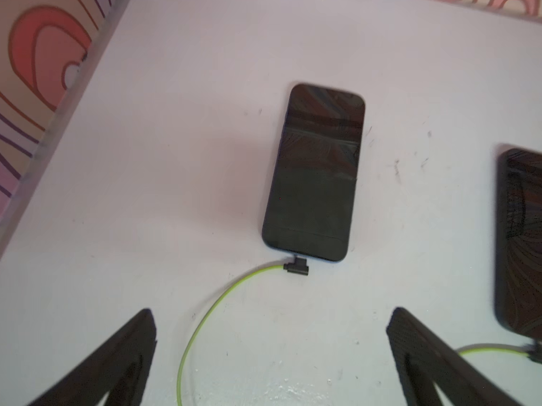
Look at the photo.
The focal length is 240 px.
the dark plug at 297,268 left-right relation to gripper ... right
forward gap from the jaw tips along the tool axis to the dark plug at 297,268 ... 3.1 in
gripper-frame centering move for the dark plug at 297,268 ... right 0.8 in, then down 2.0 in
